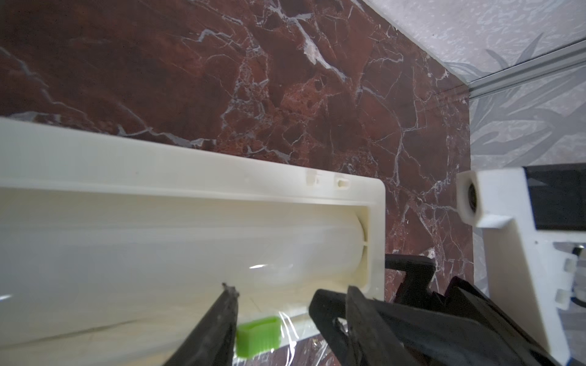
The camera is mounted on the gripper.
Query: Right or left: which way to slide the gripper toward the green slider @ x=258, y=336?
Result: Left
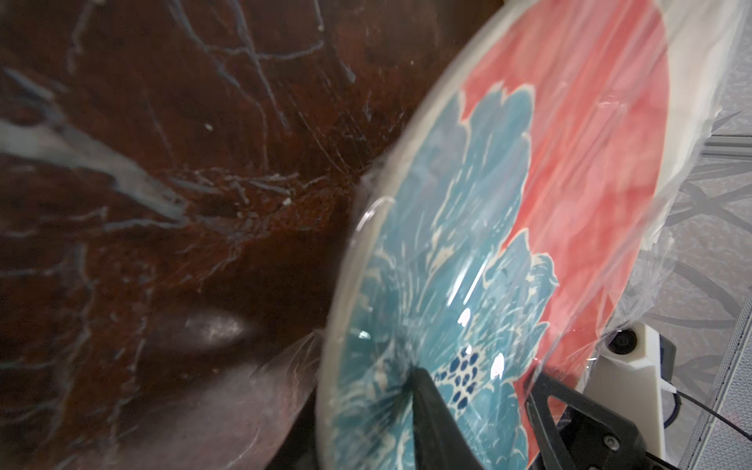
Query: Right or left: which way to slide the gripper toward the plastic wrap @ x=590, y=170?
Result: Right
